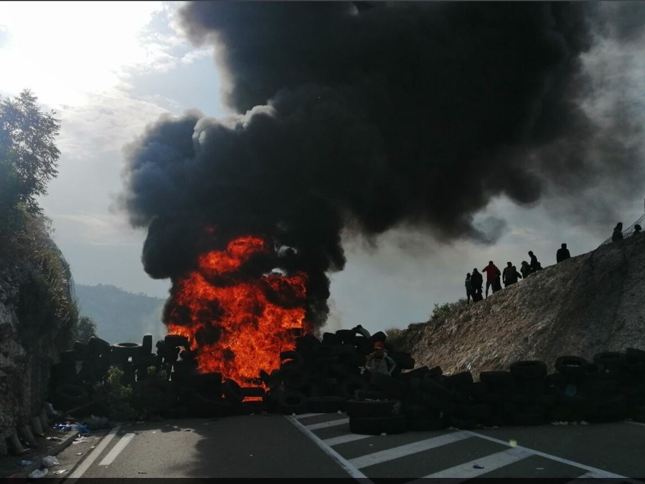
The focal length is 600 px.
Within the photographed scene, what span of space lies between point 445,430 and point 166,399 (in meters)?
7.23

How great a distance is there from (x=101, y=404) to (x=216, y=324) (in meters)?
6.61

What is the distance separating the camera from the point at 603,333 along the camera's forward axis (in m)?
19.1

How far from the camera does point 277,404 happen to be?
15622mm

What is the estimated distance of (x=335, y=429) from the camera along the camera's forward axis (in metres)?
12.1

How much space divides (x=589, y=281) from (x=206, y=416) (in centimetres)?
1437

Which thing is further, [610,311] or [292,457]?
[610,311]

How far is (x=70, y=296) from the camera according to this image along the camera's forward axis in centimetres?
1982

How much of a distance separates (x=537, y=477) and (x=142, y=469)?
5.34 metres

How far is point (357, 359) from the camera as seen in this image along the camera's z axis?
59.9ft

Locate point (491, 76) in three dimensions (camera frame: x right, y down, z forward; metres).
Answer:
(8.71, -8.52, 30.87)

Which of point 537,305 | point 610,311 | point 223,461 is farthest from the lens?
point 537,305

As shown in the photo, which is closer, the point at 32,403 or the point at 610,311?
the point at 32,403

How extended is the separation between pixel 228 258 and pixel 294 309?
10.2ft

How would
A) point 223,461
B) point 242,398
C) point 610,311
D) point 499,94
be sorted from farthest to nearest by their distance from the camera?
point 499,94, point 610,311, point 242,398, point 223,461

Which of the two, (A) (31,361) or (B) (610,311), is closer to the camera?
(A) (31,361)

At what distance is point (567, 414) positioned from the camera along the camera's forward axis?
1217cm

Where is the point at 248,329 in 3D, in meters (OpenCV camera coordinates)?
(-2.59, 3.06, 20.84)

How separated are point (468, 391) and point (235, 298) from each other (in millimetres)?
10995

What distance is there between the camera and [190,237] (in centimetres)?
2235

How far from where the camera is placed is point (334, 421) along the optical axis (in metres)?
13.5

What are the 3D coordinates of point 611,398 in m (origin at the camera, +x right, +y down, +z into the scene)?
(5.84, 3.17, 12.08)

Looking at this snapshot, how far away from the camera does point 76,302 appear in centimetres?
1891
